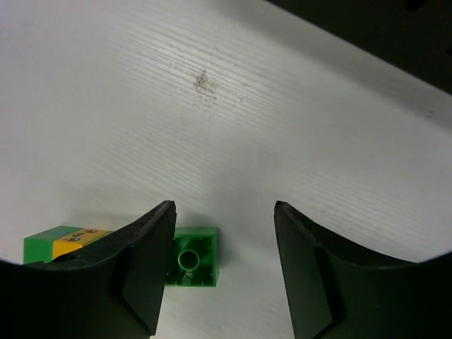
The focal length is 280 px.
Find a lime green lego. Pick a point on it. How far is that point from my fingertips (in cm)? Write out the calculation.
Where the fingertips would meet: pixel (223, 207), depth ≈ 14.9 cm
Lime green lego: pixel (193, 265), depth ≈ 16.7 cm
Forward = object depth - fingertip depth = 16.7 - 14.9 = 1.8 cm
Right of the fingertips ≈ -1.8 cm
Down from the fingertips ≈ 3.7 cm
Total distance = √(forward² + right² + down²) = √(1.8² + (-1.8)² + 3.7²) = 4.5 cm
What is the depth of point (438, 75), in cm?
15.5
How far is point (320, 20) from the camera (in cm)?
16.3
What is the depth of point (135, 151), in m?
0.192
